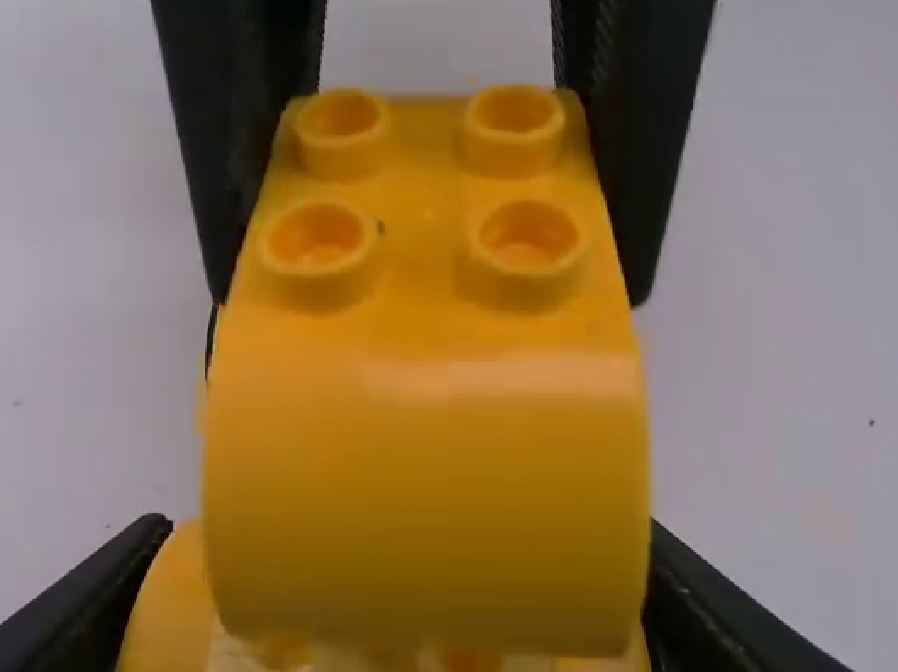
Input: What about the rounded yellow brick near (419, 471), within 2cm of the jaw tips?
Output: no
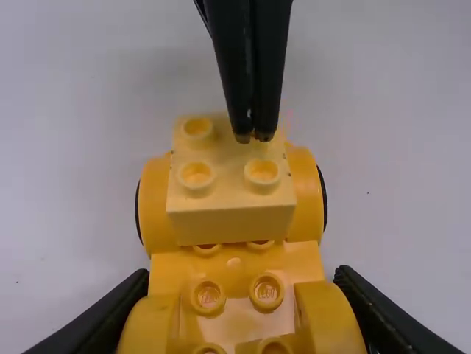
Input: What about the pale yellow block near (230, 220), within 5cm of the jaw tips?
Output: yes
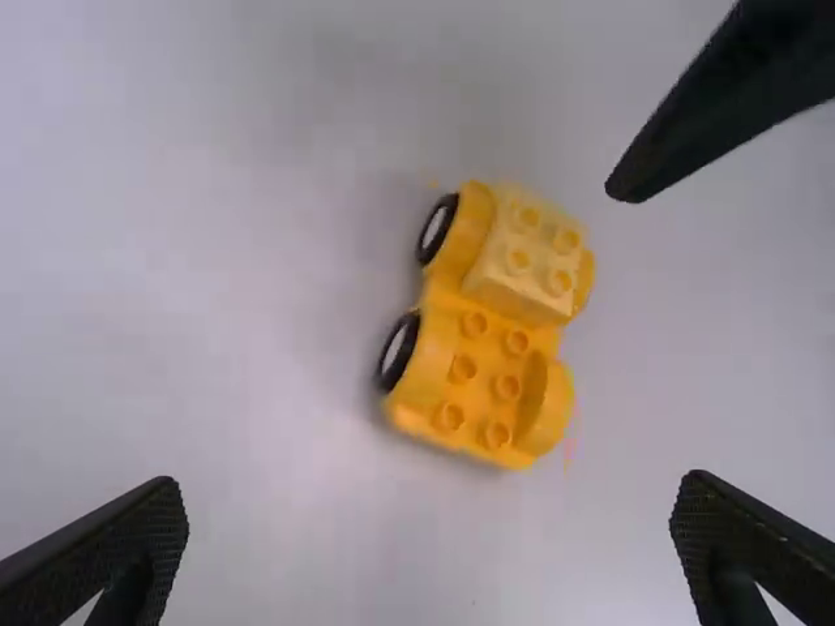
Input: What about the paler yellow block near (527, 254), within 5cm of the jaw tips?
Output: no
